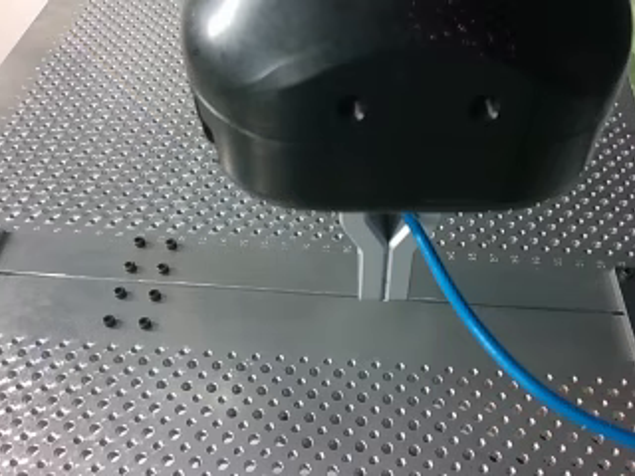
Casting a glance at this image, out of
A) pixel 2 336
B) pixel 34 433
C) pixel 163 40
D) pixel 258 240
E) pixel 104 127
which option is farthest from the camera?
pixel 163 40

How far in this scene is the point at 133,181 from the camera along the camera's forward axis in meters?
0.64

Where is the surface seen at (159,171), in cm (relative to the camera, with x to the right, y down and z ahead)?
(-16.7, -7.0, 65.0)

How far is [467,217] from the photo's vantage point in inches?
23.74

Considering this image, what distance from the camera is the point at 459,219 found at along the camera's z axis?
1.970 feet

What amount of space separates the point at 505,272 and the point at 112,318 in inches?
13.88

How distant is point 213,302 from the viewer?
534 mm

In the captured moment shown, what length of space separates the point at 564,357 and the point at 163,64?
589 millimetres

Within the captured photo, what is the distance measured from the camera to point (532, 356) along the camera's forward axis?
0.49m

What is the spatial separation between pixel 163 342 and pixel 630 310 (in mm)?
403

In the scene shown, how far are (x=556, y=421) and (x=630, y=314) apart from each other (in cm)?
13.1

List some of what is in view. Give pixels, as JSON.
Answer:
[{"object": "blue cable", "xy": [469, 316]}]

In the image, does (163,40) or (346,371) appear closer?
(346,371)

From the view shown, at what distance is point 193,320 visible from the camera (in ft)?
1.71

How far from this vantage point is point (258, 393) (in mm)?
477

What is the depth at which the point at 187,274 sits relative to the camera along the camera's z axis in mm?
556

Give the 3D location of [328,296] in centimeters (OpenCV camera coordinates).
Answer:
(1.0, 5.2, 53.7)

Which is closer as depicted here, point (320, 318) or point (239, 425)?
point (239, 425)
